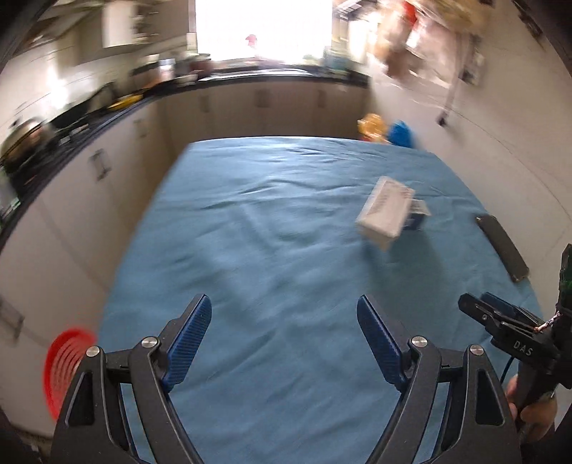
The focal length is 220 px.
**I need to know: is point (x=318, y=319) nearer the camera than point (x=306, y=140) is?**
Yes.

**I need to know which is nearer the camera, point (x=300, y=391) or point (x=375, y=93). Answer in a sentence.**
The nearer to the camera, of point (x=300, y=391) and point (x=375, y=93), is point (x=300, y=391).

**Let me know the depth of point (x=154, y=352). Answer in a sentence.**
Seen from the camera, point (x=154, y=352) lies at a depth of 0.064 m.

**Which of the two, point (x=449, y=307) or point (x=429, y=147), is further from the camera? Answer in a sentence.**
Between point (x=449, y=307) and point (x=429, y=147), the more distant from the lens is point (x=429, y=147).

